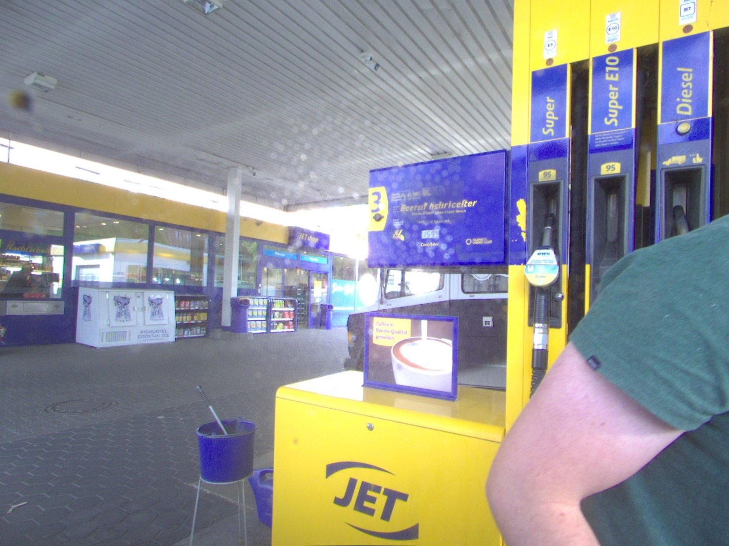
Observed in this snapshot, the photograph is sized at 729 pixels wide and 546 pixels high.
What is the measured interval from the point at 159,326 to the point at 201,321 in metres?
1.56

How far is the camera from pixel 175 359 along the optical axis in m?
8.78

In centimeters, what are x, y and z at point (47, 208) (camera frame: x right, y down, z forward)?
(-665, -130, 932)

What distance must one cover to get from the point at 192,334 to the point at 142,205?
132 inches

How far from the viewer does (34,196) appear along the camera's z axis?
29.7 feet

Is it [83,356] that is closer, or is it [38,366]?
[38,366]

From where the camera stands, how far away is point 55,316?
9.44 metres

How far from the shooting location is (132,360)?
8345mm

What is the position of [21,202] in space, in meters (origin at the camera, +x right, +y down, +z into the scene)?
(-6.90, -1.36, 8.94)

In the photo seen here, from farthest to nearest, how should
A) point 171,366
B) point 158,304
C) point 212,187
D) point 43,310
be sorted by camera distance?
point 212,187 → point 158,304 → point 43,310 → point 171,366

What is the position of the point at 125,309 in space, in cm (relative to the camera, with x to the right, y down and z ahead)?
(-526, 77, 973)

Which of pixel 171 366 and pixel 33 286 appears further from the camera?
pixel 33 286

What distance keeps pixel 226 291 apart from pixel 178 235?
298cm

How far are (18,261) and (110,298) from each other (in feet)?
17.9

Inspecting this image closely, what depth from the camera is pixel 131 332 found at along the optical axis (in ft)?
32.4

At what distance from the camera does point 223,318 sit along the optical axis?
12.6 metres

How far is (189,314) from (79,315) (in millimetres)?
2551

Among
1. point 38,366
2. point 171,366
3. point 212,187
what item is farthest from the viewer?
point 212,187

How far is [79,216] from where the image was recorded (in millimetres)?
10878

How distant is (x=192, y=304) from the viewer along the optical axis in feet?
38.3

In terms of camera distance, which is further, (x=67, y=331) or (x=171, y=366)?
(x=67, y=331)

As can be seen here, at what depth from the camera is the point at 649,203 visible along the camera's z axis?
40.6 inches

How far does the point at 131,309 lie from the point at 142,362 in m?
2.06
